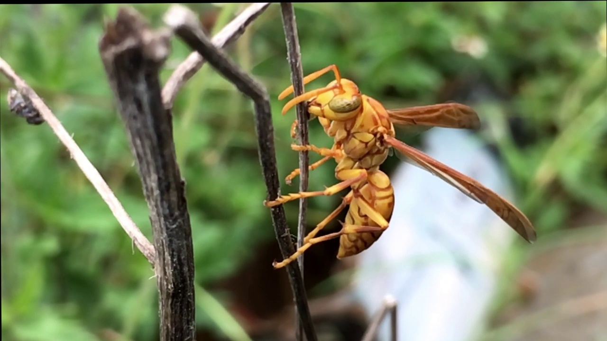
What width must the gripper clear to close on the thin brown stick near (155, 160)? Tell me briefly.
Approximately 4 mm.
